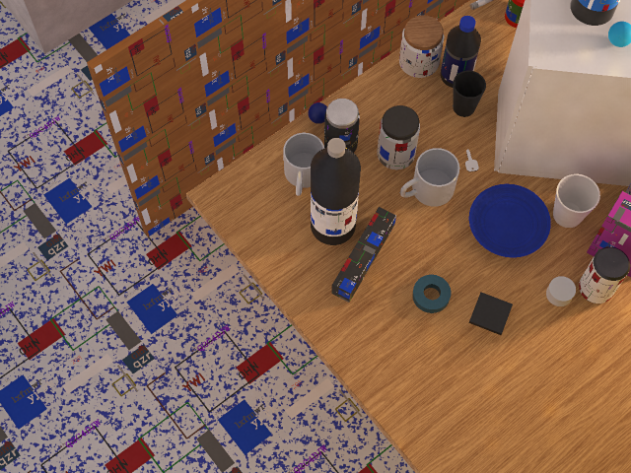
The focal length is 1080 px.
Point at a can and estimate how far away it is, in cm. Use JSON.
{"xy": [604, 275], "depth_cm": 191.1}
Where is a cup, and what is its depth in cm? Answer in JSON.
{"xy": [575, 199], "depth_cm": 208.9}
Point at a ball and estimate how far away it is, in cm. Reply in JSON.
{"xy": [620, 33], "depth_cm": 177.9}
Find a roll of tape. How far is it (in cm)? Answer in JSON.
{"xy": [427, 303], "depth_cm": 199.7}
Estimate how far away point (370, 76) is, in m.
2.227
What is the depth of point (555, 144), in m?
2.009
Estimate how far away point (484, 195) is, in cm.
209.4
